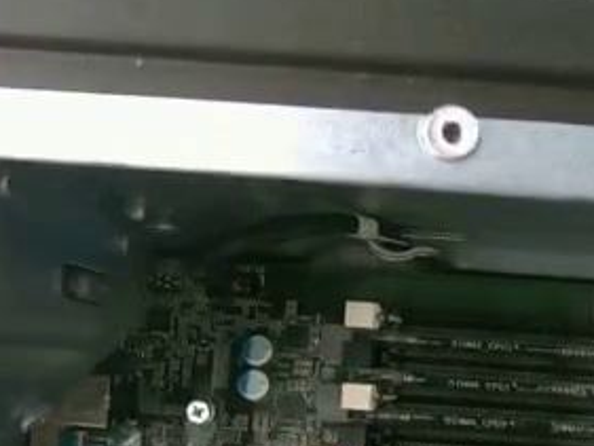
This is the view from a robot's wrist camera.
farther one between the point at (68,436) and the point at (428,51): The point at (68,436).
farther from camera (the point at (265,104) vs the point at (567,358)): The point at (567,358).
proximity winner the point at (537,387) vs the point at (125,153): The point at (125,153).
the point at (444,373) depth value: 0.22 m.
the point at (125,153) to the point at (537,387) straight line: 0.16 m.
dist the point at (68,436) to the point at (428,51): 0.17 m.
